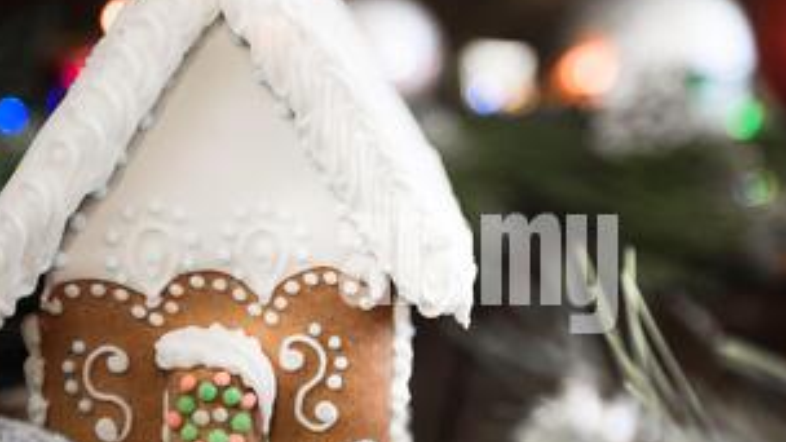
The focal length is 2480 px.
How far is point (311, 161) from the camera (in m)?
0.469
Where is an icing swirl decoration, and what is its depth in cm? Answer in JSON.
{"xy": [125, 409], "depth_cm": 47.7}
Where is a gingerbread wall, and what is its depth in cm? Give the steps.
Position in the image: (306, 401)
Edges: (40, 350), (389, 414)
Span in the image = √((389 - 40)² + (414 - 350)²) = 355 px
True span ≈ 6.8 cm
Depth = focal length · true span / span in the image = 2480 · 6.8 / 355 = 47.5 cm
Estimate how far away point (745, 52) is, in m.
0.795
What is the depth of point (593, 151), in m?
0.696
